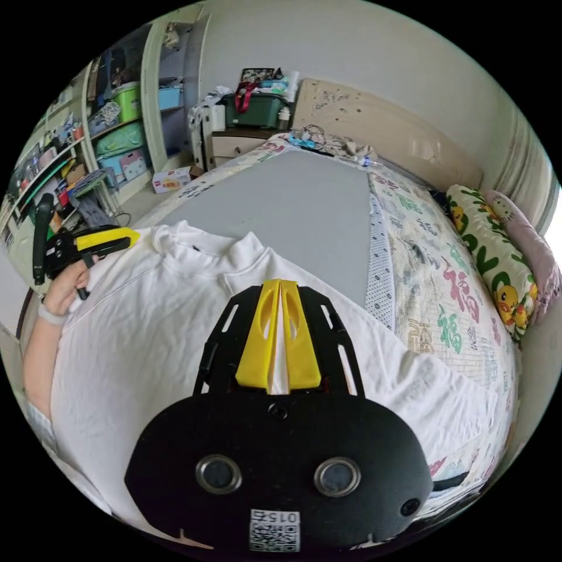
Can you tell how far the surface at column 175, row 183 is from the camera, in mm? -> 1424 mm
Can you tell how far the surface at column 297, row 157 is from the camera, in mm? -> 832 mm
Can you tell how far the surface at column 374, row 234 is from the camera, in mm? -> 454 mm
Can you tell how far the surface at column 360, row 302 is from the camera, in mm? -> 312 mm
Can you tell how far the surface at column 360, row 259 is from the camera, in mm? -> 378 mm
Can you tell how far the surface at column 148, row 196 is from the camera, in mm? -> 1427 mm
